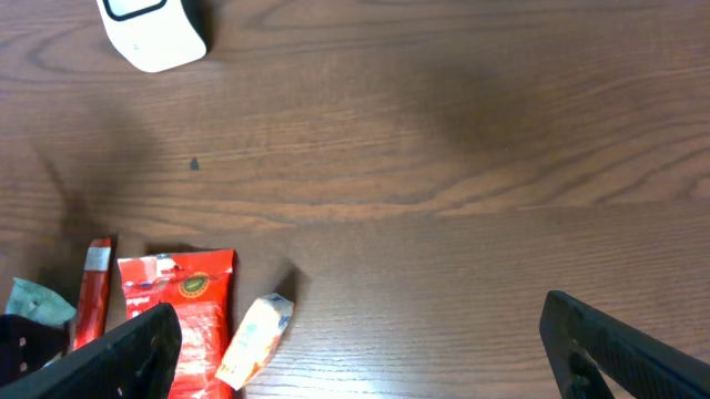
Compared with the jaws, the red packet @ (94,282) is further to the left in the image.
From the camera's view, the red snack bag @ (179,278) is located, with respect to the hand, on the left.
